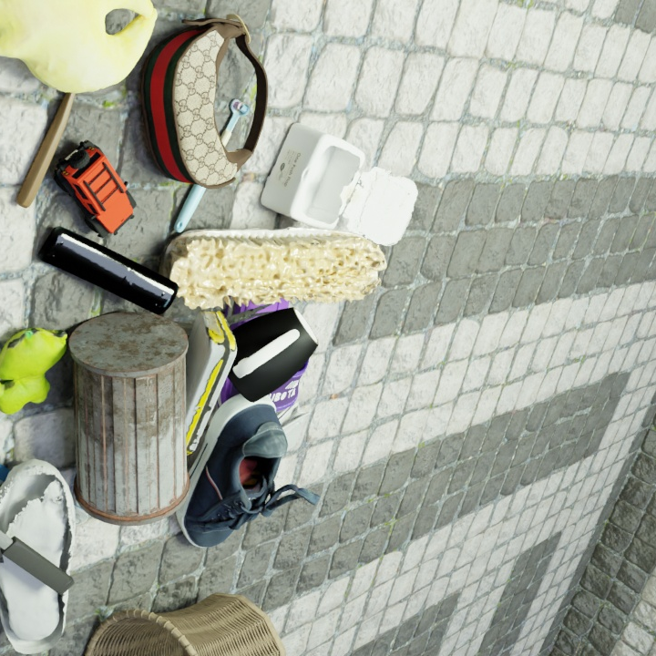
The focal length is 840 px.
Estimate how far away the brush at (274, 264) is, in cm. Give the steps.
Edges: (162, 268), (387, 264)
Actual size parallel to the image plane ≈ 25.5 cm
Size in pixels = sqrt((387 - 162)^2 + (268 - 264)^2) = 225 px
Depth = focal length * actual size / size in pixels = 840 * 25.5 / 225 = 95.2 cm
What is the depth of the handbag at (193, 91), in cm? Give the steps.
Edges: (205, 18), (205, 188)
Actual size parallel to the image plane ≈ 16.9 cm
Size in pixels = 188 - 18 = 170 px
Depth = focal length * actual size / size in pixels = 840 * 16.9 / 170 = 83.5 cm
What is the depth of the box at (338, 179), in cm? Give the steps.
Edges: (275, 160), (410, 220)
Actual size parallel to the image plane ≈ 17.8 cm
Size in pixels = sqrt((410 - 275)^2 + (220 - 160)^2) = 148 px
Depth = focal length * actual size / size in pixels = 840 * 17.8 / 148 = 101.0 cm
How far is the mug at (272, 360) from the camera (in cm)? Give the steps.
Edges: (228, 377), (308, 326)
Actual size parallel to the image plane ≈ 10.7 cm
Size in pixels = sqrt((308 - 228)^2 + (377 - 326)^2) = 95 px
Depth = focal length * actual size / size in pixels = 840 * 10.7 / 95 = 94.6 cm
